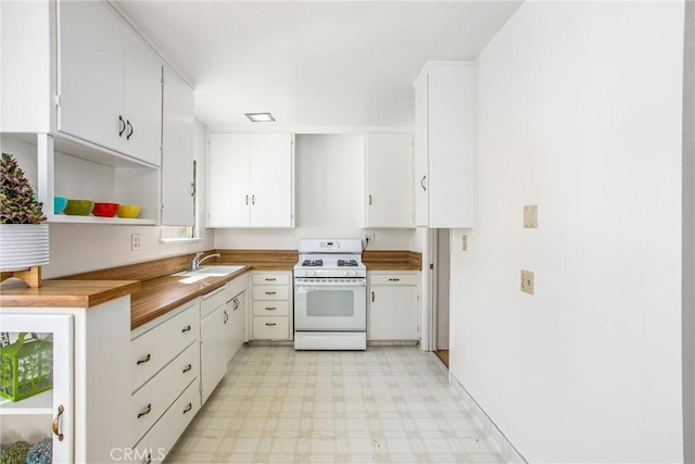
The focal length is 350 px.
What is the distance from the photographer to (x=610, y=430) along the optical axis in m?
1.19

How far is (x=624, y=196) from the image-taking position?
1130 millimetres

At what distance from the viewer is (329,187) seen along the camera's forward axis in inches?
169

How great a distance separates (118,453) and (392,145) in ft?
11.4

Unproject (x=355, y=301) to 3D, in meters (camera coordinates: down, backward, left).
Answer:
(0.74, -3.69, -0.09)

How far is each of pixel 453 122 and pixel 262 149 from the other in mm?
2316

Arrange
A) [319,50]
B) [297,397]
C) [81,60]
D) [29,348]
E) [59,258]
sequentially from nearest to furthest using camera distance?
[29,348] < [81,60] < [59,258] < [319,50] < [297,397]

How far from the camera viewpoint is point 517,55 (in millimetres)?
1799

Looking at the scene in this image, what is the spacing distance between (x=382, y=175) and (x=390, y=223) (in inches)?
21.6

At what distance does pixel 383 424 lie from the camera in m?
2.30

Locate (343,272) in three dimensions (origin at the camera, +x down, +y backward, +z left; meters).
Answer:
(0.43, -3.70, 0.04)

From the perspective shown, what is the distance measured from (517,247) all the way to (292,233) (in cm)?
293

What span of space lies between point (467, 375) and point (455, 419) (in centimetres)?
30

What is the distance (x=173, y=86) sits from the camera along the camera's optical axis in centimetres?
240

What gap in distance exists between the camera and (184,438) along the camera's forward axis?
6.98 ft

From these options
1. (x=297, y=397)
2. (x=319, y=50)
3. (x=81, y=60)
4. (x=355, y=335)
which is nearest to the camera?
(x=81, y=60)

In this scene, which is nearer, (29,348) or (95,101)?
(29,348)

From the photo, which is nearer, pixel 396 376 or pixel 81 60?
pixel 81 60

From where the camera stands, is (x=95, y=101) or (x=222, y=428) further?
(x=222, y=428)

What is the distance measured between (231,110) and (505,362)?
10.1 ft

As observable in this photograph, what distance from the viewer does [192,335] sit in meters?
2.19

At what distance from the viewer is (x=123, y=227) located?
2396 mm

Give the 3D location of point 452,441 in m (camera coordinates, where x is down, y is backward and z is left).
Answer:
(1.27, -2.11, -0.63)
